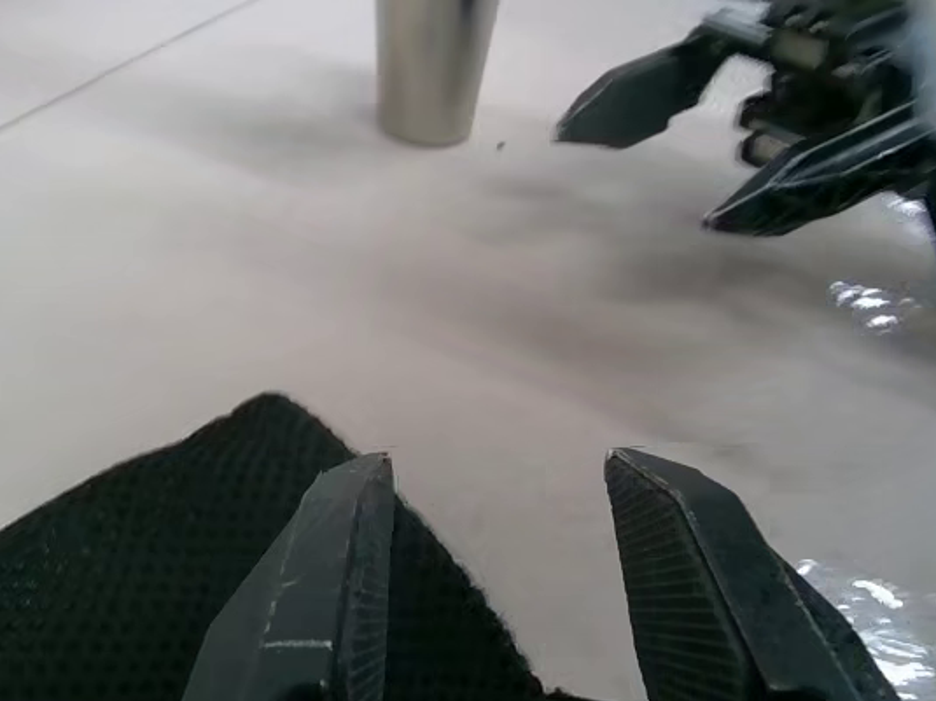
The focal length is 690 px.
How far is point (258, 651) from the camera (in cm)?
6.2
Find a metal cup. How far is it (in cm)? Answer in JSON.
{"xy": [431, 42], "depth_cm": 26.2}
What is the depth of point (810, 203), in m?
0.172
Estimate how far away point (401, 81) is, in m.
0.270
